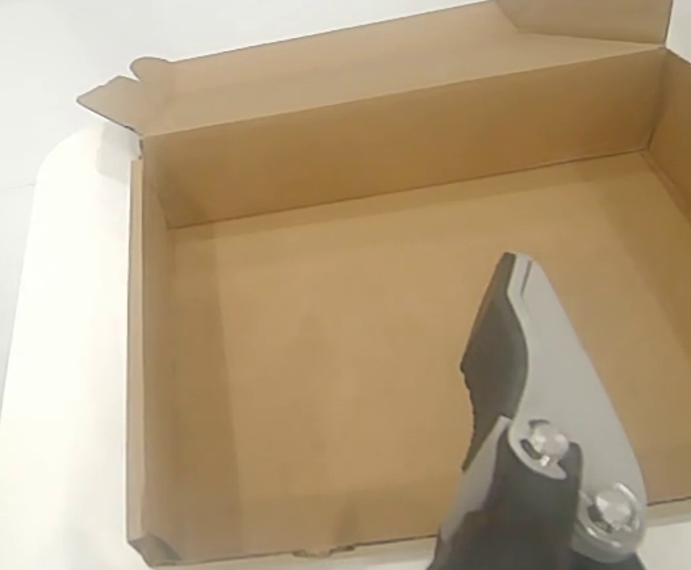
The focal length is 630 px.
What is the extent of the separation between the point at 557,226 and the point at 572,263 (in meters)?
0.026

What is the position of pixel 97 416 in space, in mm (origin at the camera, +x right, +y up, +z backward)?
(-131, -73, -326)

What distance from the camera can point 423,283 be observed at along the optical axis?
37.7 cm

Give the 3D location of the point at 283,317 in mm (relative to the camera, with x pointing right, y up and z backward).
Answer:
(-35, -18, -363)

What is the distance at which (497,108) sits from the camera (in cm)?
39.3

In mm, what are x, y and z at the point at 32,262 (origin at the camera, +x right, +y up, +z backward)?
(-202, 13, -381)

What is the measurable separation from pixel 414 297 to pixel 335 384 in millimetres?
69

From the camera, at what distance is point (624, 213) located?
0.402m

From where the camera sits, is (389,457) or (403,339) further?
(403,339)

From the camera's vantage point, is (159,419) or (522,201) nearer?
(159,419)

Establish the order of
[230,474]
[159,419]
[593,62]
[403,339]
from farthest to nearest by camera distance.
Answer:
[593,62], [403,339], [230,474], [159,419]

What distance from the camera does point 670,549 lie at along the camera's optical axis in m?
0.303

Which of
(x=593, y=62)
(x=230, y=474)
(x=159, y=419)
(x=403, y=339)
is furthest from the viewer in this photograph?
(x=593, y=62)

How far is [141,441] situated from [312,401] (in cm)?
10.5

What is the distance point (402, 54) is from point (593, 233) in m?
0.229

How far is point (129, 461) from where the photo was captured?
247 millimetres

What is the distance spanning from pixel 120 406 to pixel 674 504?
26.0cm

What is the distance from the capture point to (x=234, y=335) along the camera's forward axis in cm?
35.5

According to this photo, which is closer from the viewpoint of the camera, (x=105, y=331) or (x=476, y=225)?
(x=105, y=331)

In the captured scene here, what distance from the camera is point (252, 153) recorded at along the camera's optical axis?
1.244 ft

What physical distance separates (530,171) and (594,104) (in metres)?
0.052

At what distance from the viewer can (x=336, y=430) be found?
1.069 ft

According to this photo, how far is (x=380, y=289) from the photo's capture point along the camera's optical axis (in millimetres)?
374
